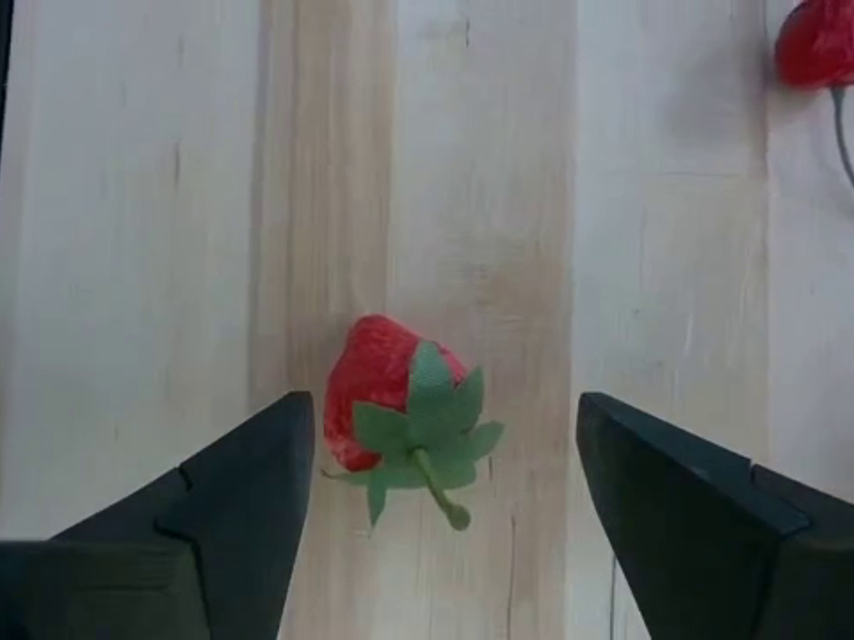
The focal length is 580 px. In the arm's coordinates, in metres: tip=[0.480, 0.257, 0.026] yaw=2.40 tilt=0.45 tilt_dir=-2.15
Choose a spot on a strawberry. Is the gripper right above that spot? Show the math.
Strawberry: pixel (406, 441)
Going straight down, the gripper lands at: (464, 418)
Offset right in the image ≈ -0.011 m
Offset up in the image ≈ -0.004 m
Image right, in the arm's axes = (cos(yaw), sin(yaw)) = (cos(2.40), sin(2.40)) = (-0.737, 0.675)
Image up, in the arm's axes = (-sin(yaw), cos(yaw)) = (-0.675, -0.737)
Move = offset right × image right + offset up × image up = -0.011 × (-0.737, 0.675) + (-0.004) × (-0.675, -0.737) = (0.011, -0.004) m
Goal = tip + move = (0.480, 0.257) + (0.011, -0.004) = (0.491, 0.253) m
Length of the move = √(0.011² + (-0.004)²) = 0.012 m
Lined up (within 0.02 m)? 0.012 < 0.02, so yes
